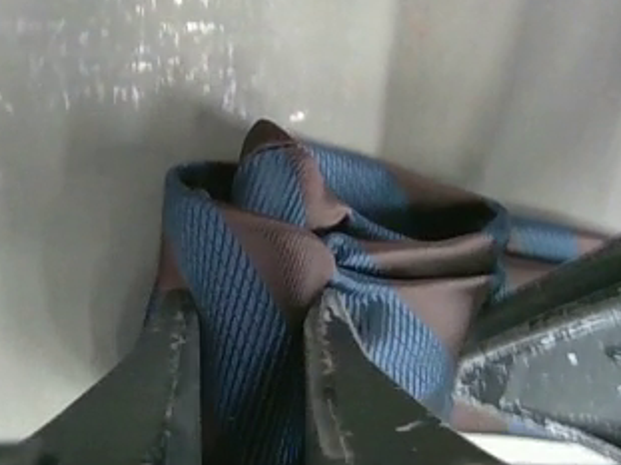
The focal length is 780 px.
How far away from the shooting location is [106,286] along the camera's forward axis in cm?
15.3

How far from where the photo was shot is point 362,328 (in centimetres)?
14.6

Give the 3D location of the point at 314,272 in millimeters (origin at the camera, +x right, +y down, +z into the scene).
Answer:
(0, 7, 132)

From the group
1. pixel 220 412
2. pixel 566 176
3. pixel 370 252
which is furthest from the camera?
pixel 566 176

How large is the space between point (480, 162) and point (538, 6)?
0.040 metres

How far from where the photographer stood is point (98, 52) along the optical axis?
134mm

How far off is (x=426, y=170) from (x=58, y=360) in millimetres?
95

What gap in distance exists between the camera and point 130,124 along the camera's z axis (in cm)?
14.3

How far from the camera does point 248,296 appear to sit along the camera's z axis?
0.127 m

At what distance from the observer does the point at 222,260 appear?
0.128m

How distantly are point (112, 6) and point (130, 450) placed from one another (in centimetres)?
8.5

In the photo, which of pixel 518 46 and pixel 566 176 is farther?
pixel 566 176

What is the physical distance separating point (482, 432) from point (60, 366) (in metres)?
0.113

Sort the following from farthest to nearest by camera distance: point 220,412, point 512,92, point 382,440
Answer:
point 512,92
point 220,412
point 382,440

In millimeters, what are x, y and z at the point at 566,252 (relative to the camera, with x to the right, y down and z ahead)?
(72, 6, 226)

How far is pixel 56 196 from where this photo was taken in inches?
5.49

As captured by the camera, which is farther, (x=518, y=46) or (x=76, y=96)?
(x=518, y=46)

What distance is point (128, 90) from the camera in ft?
0.459

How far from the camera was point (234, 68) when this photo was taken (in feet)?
0.493

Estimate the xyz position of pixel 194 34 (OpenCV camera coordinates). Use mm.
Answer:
(-22, -37, 143)

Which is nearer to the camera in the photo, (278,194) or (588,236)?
(278,194)

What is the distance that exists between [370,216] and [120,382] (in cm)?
8.4

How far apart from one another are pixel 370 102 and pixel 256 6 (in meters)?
0.037
